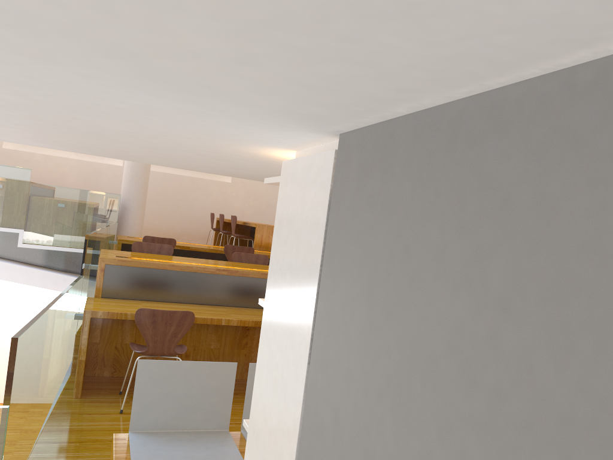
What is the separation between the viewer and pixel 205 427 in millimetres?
2508

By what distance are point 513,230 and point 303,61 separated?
0.30 m

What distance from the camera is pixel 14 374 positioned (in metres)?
2.15

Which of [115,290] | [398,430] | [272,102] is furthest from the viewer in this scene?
[115,290]

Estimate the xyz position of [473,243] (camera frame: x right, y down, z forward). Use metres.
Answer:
(0.19, 0.02, 0.62)

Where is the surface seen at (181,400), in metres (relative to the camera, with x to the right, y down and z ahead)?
(-0.58, 0.79, 2.46)

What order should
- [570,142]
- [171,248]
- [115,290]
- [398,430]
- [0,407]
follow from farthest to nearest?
[171,248], [115,290], [0,407], [398,430], [570,142]

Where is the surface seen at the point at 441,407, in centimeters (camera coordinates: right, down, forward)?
(16, 21, 64)

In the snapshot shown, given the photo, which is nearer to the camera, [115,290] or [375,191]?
[375,191]

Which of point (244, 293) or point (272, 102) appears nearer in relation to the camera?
point (272, 102)

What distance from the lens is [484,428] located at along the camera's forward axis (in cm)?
57

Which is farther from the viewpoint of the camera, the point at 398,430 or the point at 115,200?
the point at 115,200

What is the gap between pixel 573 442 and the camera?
46cm

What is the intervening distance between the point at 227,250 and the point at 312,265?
5.58 m

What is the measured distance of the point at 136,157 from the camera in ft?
7.09

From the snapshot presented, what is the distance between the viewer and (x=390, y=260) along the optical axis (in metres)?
0.79

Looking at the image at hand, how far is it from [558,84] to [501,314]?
0.24 meters

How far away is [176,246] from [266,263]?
5.49ft

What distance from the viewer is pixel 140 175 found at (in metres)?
8.86

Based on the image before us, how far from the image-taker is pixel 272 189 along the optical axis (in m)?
11.6

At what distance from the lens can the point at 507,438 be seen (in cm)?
53

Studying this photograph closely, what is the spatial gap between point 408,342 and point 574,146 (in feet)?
1.12

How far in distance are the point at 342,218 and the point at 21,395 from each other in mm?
2055
